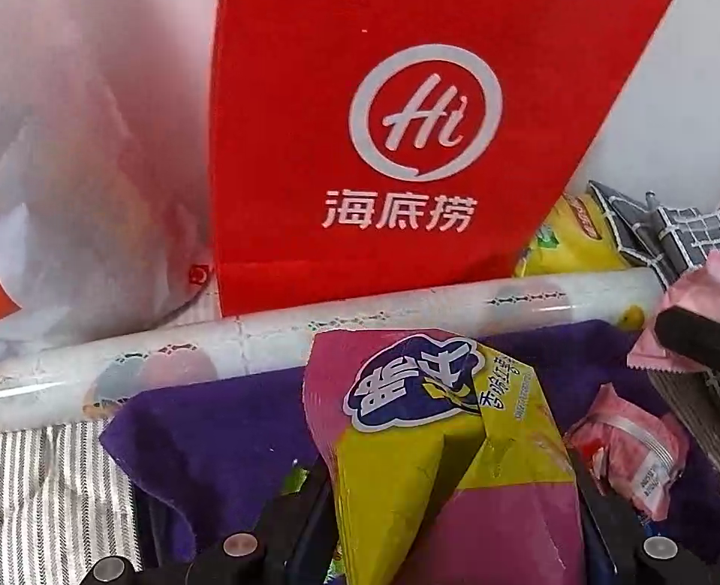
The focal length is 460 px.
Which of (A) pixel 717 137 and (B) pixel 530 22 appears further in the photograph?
(A) pixel 717 137

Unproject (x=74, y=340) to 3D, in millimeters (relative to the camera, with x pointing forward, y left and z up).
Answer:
(230, 167, -22)

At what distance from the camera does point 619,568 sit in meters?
0.06

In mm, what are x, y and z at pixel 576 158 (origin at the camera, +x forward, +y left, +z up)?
(270, -137, 91)

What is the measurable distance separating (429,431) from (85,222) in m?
0.21

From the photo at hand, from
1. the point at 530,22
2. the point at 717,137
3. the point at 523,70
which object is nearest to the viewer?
the point at 530,22

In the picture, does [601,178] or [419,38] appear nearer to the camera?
[419,38]

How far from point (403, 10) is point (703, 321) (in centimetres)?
18.9

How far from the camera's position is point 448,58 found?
0.690 ft

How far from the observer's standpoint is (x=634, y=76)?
35.4cm

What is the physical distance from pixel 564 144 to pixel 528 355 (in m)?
0.14

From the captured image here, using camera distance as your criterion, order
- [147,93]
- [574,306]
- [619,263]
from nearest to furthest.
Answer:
[147,93] → [574,306] → [619,263]

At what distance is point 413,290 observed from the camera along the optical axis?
0.30 metres

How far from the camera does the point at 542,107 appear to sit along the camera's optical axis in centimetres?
23.8

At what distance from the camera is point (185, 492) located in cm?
20.7

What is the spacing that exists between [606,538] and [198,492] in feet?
0.69

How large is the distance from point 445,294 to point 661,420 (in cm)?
16.1

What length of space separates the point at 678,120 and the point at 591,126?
10.80 inches

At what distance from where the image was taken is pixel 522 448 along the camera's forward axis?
81 mm

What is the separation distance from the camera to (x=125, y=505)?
0.21 meters

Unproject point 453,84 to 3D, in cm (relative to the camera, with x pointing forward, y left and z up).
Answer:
(22.2, -4.4, 11.0)

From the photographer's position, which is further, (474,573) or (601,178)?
(601,178)

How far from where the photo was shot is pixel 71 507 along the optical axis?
0.20m
